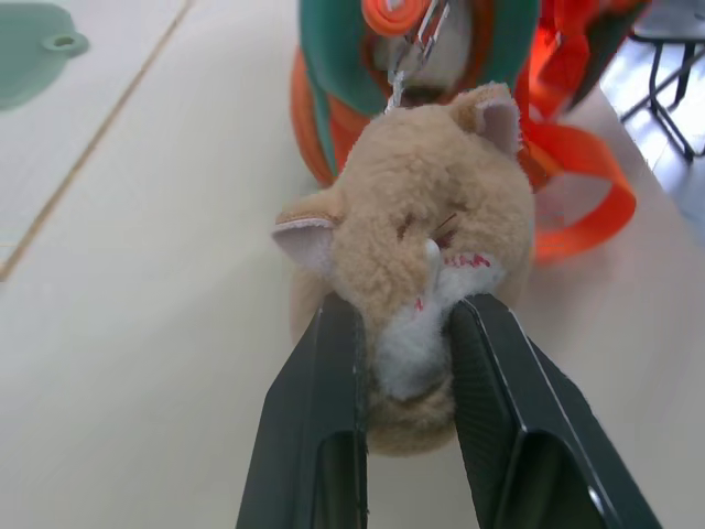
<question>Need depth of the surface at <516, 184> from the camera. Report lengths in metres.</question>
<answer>It's 0.099m away.</answer>
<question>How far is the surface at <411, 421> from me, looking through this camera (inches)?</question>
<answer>Approximately 3.3in.</answer>
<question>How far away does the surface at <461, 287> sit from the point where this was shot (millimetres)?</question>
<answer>Approximately 89mm.</answer>
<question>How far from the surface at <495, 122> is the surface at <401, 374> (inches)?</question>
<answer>2.3in</answer>
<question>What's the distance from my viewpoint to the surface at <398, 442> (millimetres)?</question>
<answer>Roughly 86mm from the viewpoint.</answer>
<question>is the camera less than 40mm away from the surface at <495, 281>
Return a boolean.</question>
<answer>False</answer>
